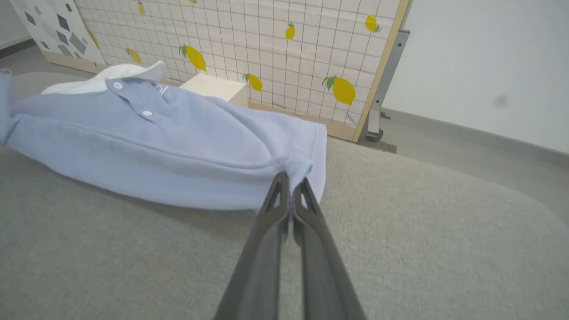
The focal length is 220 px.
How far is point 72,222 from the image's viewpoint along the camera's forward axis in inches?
8.53

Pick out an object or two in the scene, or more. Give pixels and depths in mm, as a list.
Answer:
- garment (173, 127): 311 mm

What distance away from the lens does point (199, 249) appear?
20.9cm

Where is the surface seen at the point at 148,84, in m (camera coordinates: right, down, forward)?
(-0.217, -0.120, 0.351)

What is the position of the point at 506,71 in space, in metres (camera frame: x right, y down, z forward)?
(0.738, -0.295, 0.714)

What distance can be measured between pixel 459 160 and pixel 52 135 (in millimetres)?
1126

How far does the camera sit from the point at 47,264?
19.0cm

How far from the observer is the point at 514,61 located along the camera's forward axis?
68.7 cm

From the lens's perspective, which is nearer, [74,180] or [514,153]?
[74,180]

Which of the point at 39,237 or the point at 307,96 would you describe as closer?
the point at 39,237

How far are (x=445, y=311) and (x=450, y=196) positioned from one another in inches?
5.88

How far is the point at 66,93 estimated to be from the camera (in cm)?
30.1

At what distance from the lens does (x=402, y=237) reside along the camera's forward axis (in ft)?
0.772

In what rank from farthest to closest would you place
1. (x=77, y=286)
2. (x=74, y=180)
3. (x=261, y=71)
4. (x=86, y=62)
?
(x=86, y=62)
(x=261, y=71)
(x=74, y=180)
(x=77, y=286)

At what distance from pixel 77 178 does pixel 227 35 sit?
0.707 meters

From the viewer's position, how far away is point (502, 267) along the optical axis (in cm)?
22.2

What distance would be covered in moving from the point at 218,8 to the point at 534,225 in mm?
908

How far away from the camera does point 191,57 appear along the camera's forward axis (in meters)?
0.892
